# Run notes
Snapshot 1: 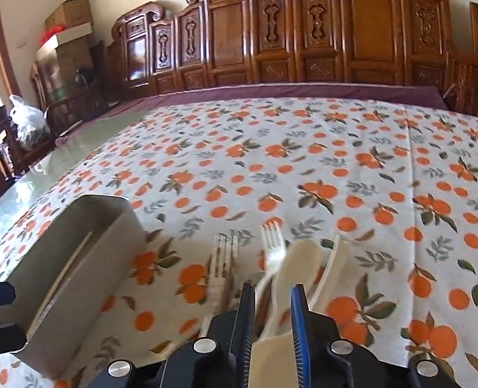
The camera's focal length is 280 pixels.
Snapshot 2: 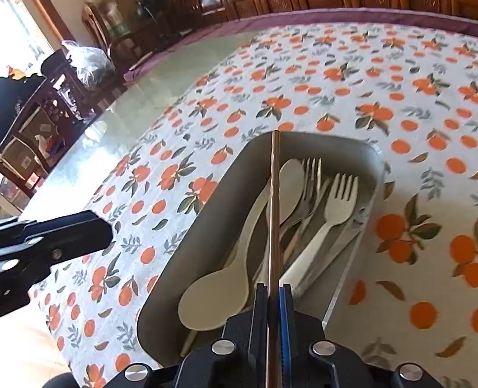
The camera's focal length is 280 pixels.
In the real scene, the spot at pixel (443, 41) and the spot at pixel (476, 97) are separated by twenty-one centimetres, point to point.
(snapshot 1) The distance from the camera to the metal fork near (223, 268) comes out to twenty-five centimetres.
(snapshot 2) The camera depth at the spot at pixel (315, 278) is twenty centimetres.
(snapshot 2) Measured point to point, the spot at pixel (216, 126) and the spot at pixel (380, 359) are thirty-five centimetres apart.
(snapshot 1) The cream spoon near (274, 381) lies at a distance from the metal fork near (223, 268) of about twelve centimetres.
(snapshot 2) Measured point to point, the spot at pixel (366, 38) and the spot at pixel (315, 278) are forty-seven centimetres apart.
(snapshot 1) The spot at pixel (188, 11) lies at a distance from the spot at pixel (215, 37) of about twenty-six centimetres.
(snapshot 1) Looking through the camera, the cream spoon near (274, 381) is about fourteen centimetres away.
